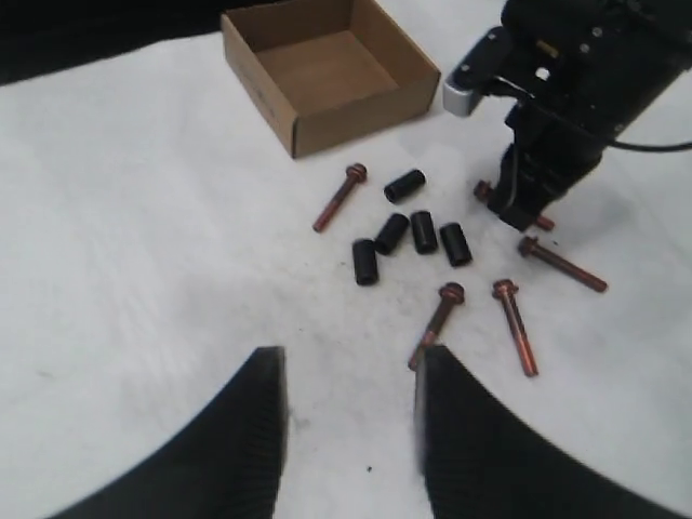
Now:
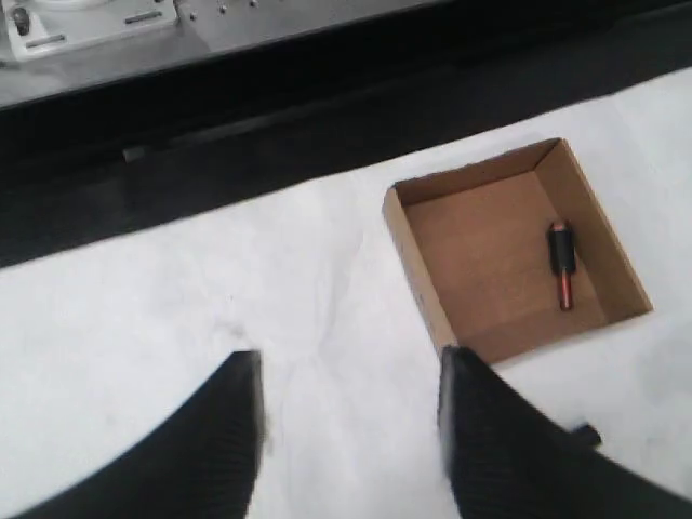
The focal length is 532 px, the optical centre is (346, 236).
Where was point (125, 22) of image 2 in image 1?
out of view
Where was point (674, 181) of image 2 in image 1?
[457, 28]
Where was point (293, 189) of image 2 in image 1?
[142, 50]
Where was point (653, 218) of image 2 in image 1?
[446, 50]
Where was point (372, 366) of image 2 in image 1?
[226, 157]
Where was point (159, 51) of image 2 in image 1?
out of view
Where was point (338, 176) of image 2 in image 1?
[183, 40]
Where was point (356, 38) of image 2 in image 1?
out of view
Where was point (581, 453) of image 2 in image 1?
on the gripper
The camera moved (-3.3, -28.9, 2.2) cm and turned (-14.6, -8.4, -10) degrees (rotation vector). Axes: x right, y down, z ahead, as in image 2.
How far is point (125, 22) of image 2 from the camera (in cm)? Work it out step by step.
Same point in image 1: out of view, so can't triangulate
Estimated depth: about 42.8 cm
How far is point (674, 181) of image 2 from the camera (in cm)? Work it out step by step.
Same point in image 1: (457, 28)
Lens distortion: small
Corrected for the turn = (457, 28) rotated by (14.6, 8.4, 10) degrees = (621, -130)
Disparity in y = -130 - 181 = -311 px
Pixels from centre = -130 - 236 = -366 px
Depth = (focal length * move down - pixels from centre * move ahead) / disparity = (532 * (-28.9) - (-366) * 2.2) / (-311) = (-15374.8 - (-805.2)) / (-311) = -14569.6 / (-311) = 46.8 cm
